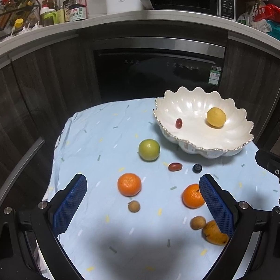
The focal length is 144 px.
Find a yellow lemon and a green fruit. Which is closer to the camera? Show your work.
Yellow lemon: pixel (216, 116), depth: about 37.2 cm
Green fruit: pixel (149, 149), depth: about 30.5 cm
Compare the depths: 30.5 < 37.2
Closer to the camera: green fruit
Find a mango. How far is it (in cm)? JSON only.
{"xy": [213, 232], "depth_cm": 17.3}
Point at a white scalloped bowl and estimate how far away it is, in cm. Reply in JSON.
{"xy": [210, 140], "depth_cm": 36.1}
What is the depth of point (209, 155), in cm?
27.8
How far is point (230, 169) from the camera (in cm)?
29.2
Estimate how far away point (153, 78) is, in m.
0.613
